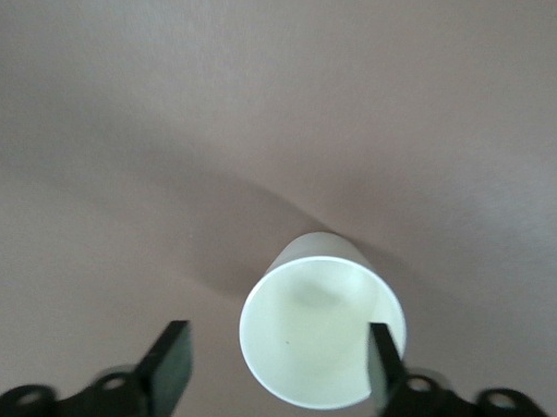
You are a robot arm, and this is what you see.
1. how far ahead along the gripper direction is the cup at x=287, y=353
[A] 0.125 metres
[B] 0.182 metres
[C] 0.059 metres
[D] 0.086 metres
C
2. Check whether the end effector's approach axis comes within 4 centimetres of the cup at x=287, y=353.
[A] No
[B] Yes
B
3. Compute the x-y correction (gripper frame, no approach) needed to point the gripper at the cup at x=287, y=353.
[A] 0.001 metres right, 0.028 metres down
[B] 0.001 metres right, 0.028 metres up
A
